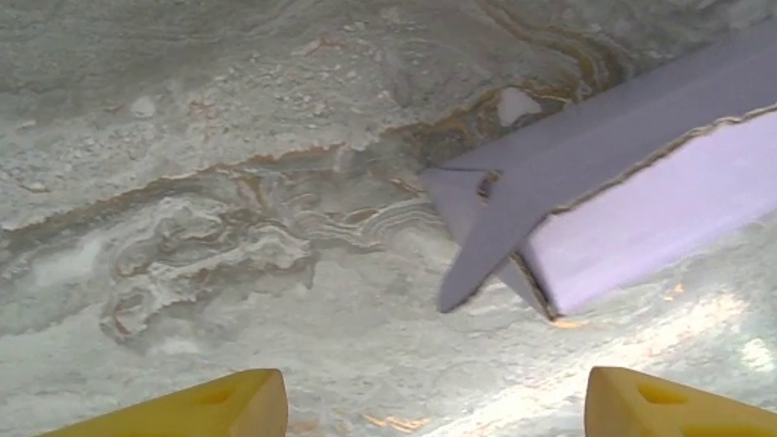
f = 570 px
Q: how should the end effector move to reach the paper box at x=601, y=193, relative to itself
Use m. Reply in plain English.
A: That's 0.039 metres right, 0.012 metres up and 0.052 metres forward.
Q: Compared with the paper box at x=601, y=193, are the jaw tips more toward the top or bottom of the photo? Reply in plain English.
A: The jaw tips are nearer the bottom of the photo than the paper box at x=601, y=193.
